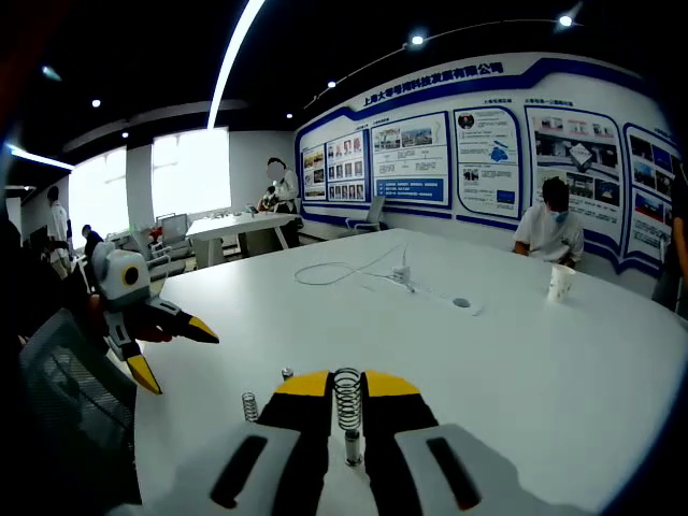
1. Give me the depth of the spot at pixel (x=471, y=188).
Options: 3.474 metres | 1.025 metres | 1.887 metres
1.887 metres
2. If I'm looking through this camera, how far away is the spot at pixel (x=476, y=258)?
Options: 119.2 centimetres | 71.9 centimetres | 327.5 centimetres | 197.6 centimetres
71.9 centimetres
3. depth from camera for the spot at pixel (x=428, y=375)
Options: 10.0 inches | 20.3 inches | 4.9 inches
10.0 inches
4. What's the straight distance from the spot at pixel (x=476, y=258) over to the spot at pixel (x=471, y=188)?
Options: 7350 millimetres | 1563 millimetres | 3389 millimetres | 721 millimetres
1563 millimetres
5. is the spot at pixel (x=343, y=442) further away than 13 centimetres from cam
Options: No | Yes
Yes
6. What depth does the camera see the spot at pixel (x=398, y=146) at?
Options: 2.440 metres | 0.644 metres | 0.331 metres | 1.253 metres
2.440 metres
